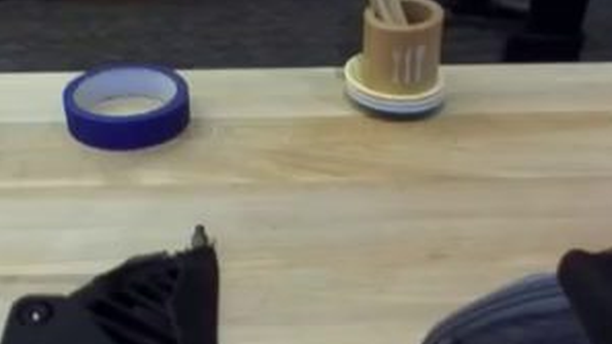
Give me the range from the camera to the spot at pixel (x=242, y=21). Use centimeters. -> 301.6cm
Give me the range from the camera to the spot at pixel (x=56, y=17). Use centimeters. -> 300.8cm
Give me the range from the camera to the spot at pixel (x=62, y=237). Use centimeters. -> 45.7cm
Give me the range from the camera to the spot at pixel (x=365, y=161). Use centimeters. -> 54.9cm
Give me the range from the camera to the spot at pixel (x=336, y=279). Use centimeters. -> 44.1cm
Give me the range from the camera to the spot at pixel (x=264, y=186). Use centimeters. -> 51.6cm
